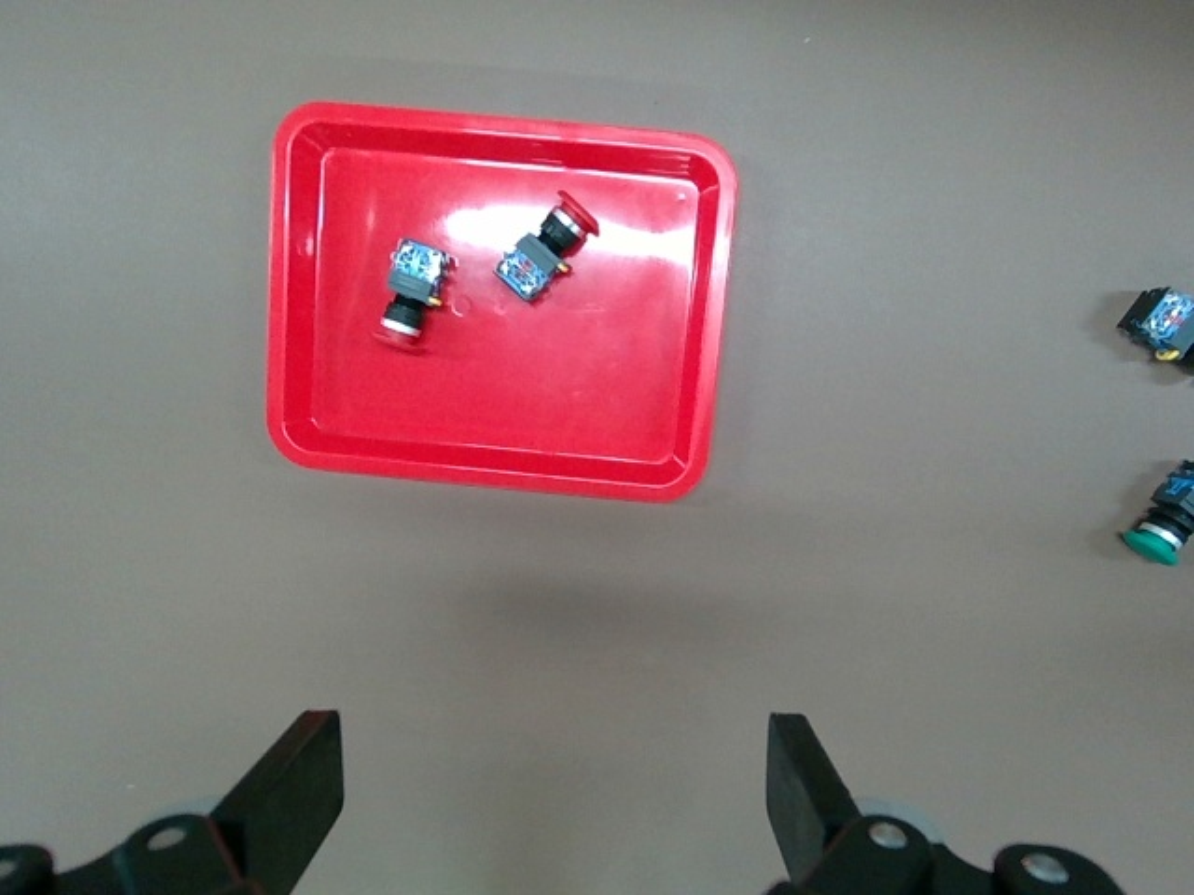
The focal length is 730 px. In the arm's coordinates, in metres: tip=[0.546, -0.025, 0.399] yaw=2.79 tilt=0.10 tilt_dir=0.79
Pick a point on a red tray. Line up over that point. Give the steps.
Red tray: pixel (558, 373)
Going straight down, the gripper lands at: (611, 442)
Error right in the picture: about -0.039 m
Error up in the picture: about 0.055 m
Picture right, in the arm's axes = (cos(yaw), sin(yaw)) = (cos(2.79), sin(2.79)) = (-0.939, 0.344)
Picture up, in the arm's axes = (-sin(yaw), cos(yaw)) = (-0.344, -0.939)
Move = error right * picture right + error up * picture up = -0.039 * (-0.939, 0.344) + 0.055 * (-0.344, -0.939) = (0.018, -0.065) m
Goal = tip + move = (0.546, -0.025) + (0.018, -0.065) = (0.564, -0.090) m
Length of the move = sqrt(0.018^2 + (-0.065)^2) = 0.067 m
Already lined up (within 0.02 m)? 0.067 >= 0.02, so no
